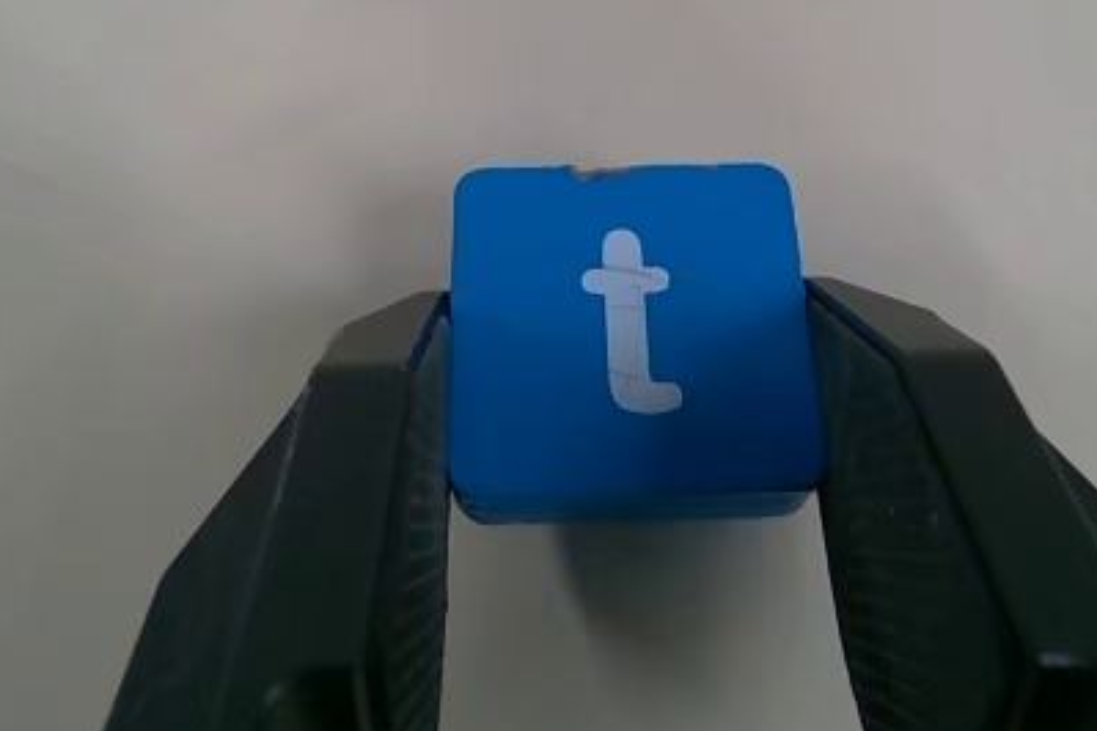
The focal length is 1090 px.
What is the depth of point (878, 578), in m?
0.077
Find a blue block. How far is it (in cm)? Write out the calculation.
Position in the image: (630, 342)
Edge pixels: (633, 172), (637, 516)
Span in the image = √((637 − 633)² + (516 − 172)²) = 344 px
Physical span ≈ 3.2 cm
Depth = focal length × physical span ÷ span in the image = 1090 × 3.2 ÷ 344 = 10.1 cm
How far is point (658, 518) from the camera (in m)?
0.093
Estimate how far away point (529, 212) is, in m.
0.101
